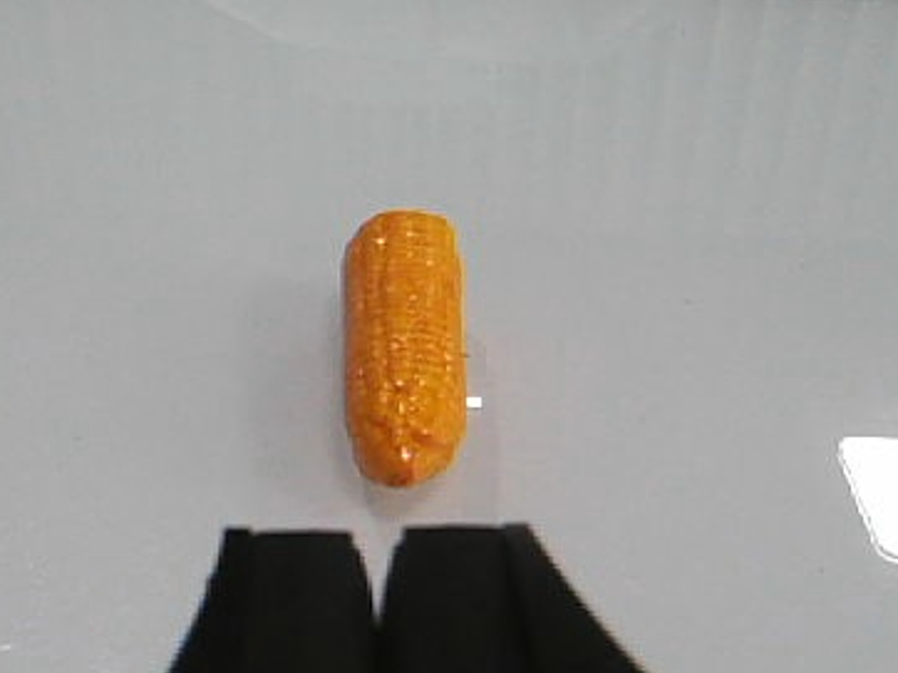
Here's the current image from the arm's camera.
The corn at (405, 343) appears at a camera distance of 389 millimeters.
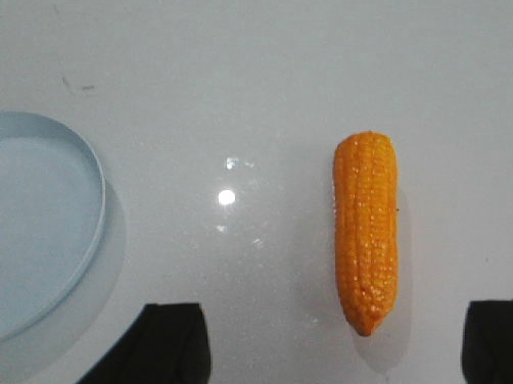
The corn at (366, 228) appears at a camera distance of 312 millimeters.
